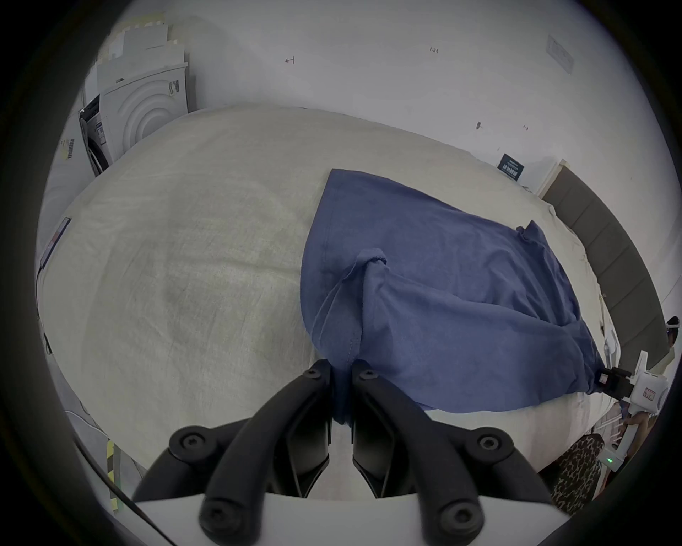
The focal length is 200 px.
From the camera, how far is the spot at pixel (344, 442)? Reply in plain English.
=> 12.1 centimeters from the camera.
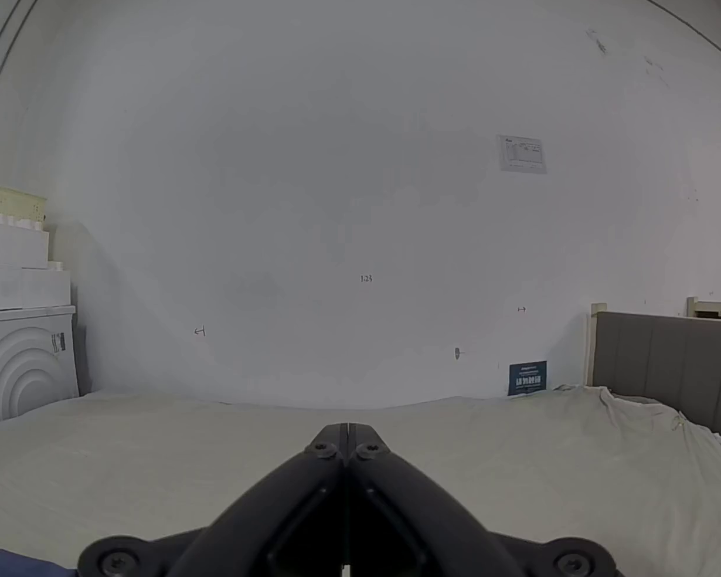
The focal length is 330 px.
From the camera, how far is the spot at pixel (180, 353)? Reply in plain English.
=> 118.2 centimeters from the camera.
